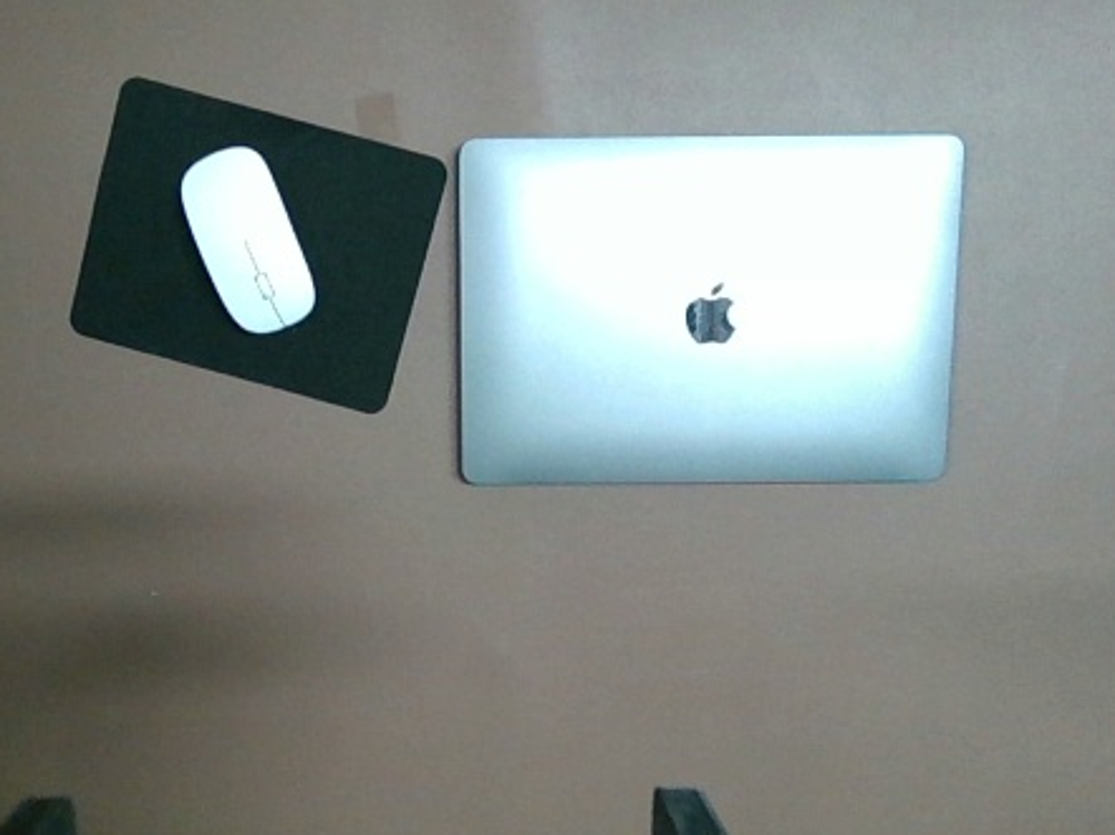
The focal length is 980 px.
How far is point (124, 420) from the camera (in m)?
0.620
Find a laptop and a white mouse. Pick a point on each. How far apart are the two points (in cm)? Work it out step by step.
Laptop: at (694, 306), depth ≈ 59.7 cm
White mouse: at (240, 225), depth ≈ 57.9 cm
Offset across the image ≈ 27.8 cm
Depth offset = 59.7 − 57.9 = 1.8 cm
Total distance = √(offset across the image² + depth offset²) = √(27.8² + 1.8²) = 27.9 cm
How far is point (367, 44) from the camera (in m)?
0.585
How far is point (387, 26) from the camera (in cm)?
58.3
